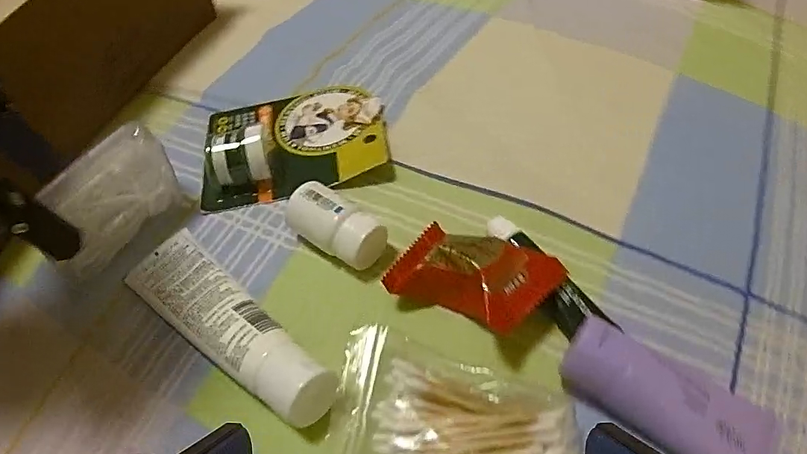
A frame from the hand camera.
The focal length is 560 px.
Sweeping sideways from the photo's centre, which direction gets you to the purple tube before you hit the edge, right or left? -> Right.
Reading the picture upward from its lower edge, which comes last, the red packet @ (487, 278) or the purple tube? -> The red packet.
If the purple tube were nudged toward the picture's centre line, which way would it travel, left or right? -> Left.
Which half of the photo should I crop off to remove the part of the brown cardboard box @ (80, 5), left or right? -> Left.
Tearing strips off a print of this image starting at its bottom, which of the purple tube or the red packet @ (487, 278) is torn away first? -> The purple tube.
